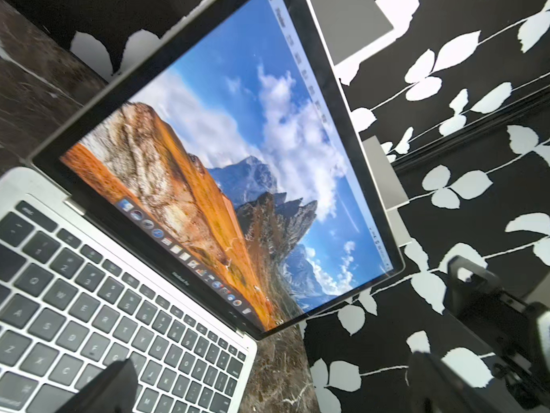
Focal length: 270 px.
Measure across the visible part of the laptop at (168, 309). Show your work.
Actual span ≈ 30.6 cm
Edges: (34, 153), (242, 395)
Span in the image = √((242 − 34)² + (395 − 153)²) = 319 px
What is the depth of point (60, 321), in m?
0.197
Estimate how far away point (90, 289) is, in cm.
21.3
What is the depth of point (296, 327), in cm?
76.4
